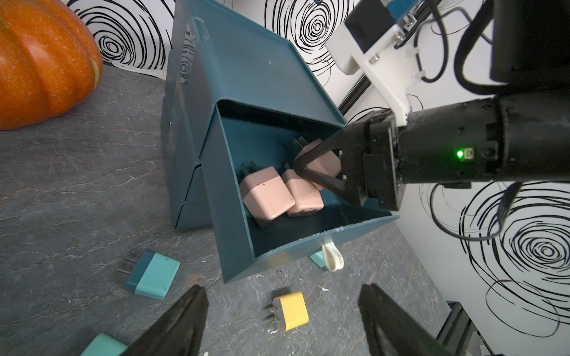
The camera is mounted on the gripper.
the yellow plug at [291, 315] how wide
4.9 cm
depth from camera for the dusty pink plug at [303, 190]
21.8 cm
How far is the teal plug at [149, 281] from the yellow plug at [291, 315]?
19.3 cm
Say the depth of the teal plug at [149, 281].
22.8 cm
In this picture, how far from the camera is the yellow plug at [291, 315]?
28.9 cm
